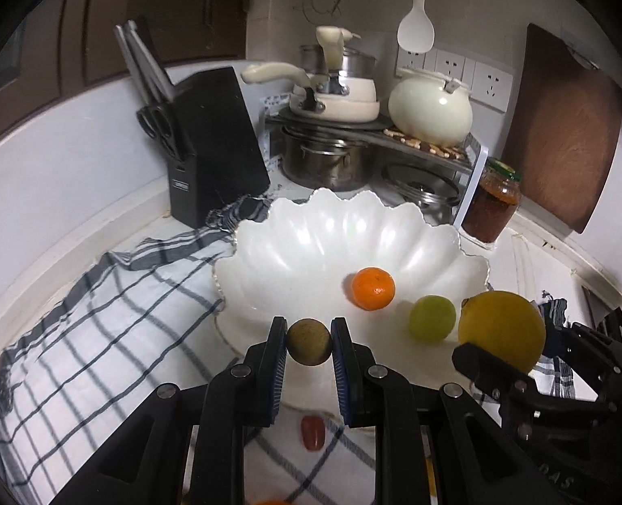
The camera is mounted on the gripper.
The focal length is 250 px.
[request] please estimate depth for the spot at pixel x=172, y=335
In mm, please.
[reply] It's about 223 millimeters away.
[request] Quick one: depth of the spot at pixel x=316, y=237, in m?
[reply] The camera is 0.315 meters from the spot at pixel x=316, y=237.
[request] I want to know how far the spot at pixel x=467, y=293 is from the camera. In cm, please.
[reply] 24.6 centimeters.
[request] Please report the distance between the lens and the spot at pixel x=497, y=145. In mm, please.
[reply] The spot at pixel x=497, y=145 sits about 395 millimeters away.
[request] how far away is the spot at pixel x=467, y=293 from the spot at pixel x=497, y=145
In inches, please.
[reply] About 15.4 inches apart.
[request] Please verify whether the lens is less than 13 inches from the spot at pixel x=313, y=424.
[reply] Yes.
